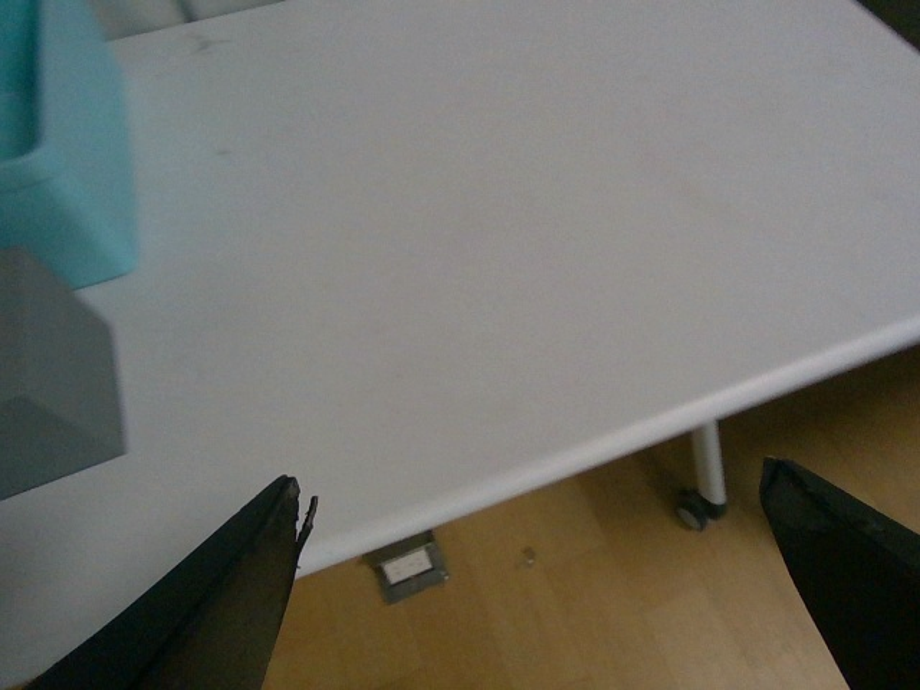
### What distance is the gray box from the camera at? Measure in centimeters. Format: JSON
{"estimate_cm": 26.4}

